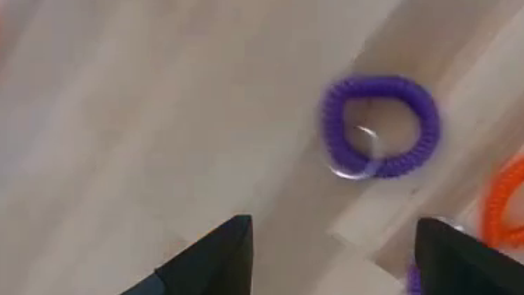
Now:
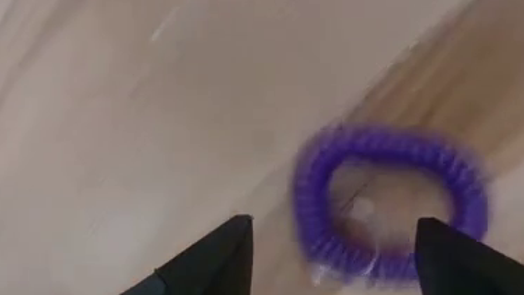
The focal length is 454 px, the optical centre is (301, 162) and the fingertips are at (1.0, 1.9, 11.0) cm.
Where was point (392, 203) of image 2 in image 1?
[385, 119]
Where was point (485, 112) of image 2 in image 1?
[428, 55]
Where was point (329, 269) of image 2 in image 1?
[352, 174]
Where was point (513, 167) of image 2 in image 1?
[451, 89]
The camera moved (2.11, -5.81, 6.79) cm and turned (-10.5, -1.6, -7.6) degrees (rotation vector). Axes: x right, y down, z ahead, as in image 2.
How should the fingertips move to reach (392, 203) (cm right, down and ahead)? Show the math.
Match in image 1: (385, 119)
Lens distortion: small
Without the rotation = (385, 119) rotated by (10.5, 1.6, 7.6) degrees = (412, 45)
Parallax in y = 45 − 203 = -158 px
Pixels from centre = 45 − 162 = -117 px
Depth = (focal length × move down − pixels from centre × move ahead) / parallax = (454 × (-5.81) − (-117) × 6.79) / (-158) = (-2637.74 − (-794.43)) / (-158) = -1843.31 / (-158) = 11.7 cm
Right of the camera = (x − centre x) × depth / focal length = (392 − 301) × 11.7 / 454 = 2.3 cm
Down from the camera = (y − centre y) × depth / focal length = (203 − 162) × 11.7 / 454 = 1.1 cm
Offset = (right, down, depth) − fingertips = (2.3, 1.1, 11.7) − (1.0, 1.9, 11.0) = (1.3, -0.8, 0.7) cm
Would the fingertips close on that exact spot? maybe
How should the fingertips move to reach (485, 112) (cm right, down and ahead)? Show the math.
Match in image 1: (428, 55)
Lens distortion: small
Without the rotation = (428, 55) rotated by (10.5, 1.6, 7.6) degrees = (470, -19)
Parallax in y = -19 − 112 = -131 px
Pixels from centre = -19 − 162 = -181 px
Depth = (focal length × move down − pixels from centre × move ahead) / parallax = (454 × (-5.81) − (-181) × 6.79) / (-131) = (-2637.74 − (-1228.99)) / (-131) = -1408.75 / (-131) = 10.8 cm
Right of the camera = (x − centre x) × depth / focal length = (485 − 301) × 10.8 / 454 = 4.4 cm
Down from the camera = (y − centre y) × depth / focal length = (112 − 162) × 10.8 / 454 = -1.2 cm
Offset = (right, down, depth) − fingertips = (4.4, -1.2, 10.8) − (1.0, 1.9, 11.0) = (3.4, -3.1, -0.2) cm
Would the fingertips close on that exact spot? no
